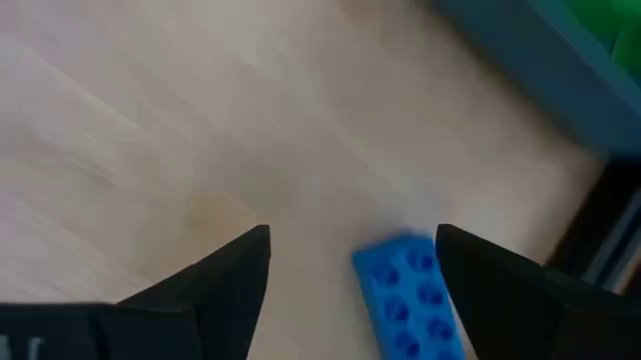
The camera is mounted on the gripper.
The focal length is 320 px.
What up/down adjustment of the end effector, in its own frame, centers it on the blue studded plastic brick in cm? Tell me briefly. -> The blue studded plastic brick is 3.1 cm down.
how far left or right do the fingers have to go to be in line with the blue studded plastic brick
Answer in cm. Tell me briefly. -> It comes to 2.2 cm to the right.
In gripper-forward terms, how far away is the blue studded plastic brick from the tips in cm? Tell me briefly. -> The blue studded plastic brick: 1.0 cm.
